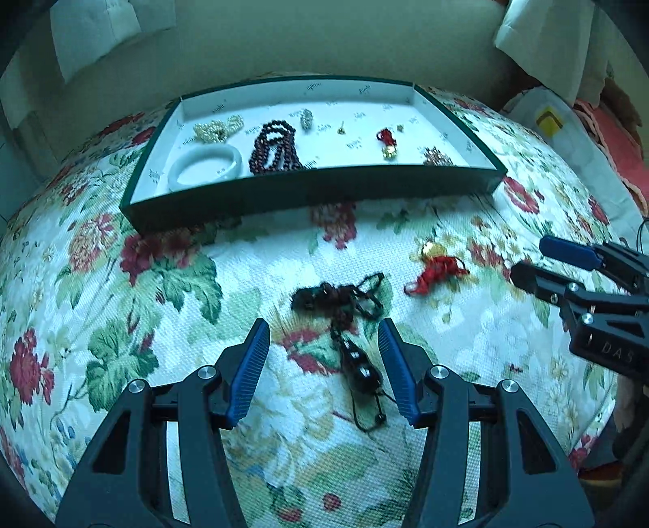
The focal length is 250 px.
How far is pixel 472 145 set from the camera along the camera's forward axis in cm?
22.1

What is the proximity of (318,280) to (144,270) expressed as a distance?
12.6 centimetres

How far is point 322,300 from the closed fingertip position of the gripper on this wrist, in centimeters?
1.5

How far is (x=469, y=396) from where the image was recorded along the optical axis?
6.6 cm

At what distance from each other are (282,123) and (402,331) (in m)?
0.208

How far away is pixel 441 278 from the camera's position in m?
0.157

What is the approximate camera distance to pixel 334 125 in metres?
0.249

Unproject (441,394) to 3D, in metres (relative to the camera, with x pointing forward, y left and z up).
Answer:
(0.066, -0.038, -0.043)

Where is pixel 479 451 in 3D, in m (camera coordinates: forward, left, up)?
(0.096, -0.094, -0.115)

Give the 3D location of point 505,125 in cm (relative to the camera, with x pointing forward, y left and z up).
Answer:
(35.4, -37.2, 28.2)

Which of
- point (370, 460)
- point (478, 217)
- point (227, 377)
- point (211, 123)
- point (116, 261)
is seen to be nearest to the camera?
point (227, 377)

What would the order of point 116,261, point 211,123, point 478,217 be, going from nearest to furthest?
point 116,261 < point 478,217 < point 211,123

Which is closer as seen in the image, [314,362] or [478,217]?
[314,362]

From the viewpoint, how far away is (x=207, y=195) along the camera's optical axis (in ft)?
0.476

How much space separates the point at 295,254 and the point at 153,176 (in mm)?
158

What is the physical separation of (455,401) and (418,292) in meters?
0.095

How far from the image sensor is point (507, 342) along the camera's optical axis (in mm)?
134

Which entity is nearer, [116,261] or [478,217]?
[116,261]

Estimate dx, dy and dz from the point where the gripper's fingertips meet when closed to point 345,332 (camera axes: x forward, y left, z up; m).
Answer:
(0.006, -0.012, -0.004)

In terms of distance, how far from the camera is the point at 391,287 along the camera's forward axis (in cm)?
15.2

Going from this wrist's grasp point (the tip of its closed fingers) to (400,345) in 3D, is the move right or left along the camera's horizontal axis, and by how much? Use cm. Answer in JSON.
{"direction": "right", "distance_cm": 3.1}

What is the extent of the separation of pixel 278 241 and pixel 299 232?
0.016m

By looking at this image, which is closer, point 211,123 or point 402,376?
point 402,376

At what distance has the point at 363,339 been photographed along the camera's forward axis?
5.30 inches

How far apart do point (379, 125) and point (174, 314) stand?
28.0cm

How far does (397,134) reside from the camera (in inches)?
9.80

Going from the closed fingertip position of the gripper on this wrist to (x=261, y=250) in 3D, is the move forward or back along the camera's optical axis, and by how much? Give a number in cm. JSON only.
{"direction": "forward", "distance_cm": 3.0}
